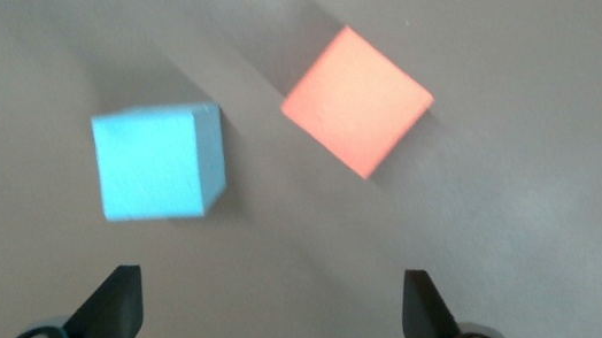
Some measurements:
the orange cube depth value ... 25 cm.
the orange cube grasp width ... 7 cm.
the loose light blue block distance from lens ... 25 cm.
